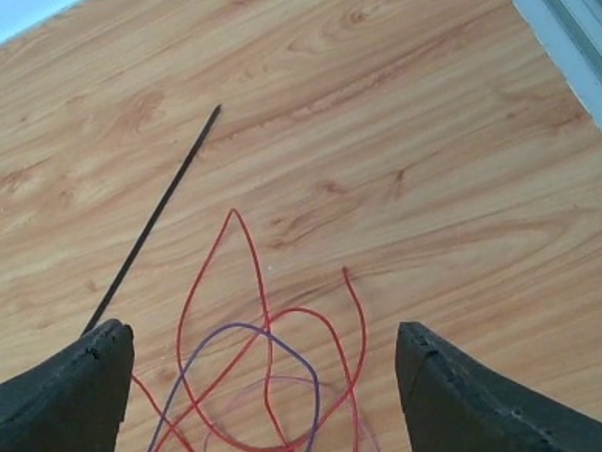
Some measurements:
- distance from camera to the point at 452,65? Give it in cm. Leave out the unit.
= 36.2
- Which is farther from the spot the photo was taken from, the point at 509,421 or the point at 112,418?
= point at 112,418
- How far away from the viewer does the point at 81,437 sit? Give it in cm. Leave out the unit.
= 10.6
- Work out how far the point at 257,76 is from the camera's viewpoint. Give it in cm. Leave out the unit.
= 40.3
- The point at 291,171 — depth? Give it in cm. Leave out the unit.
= 36.4
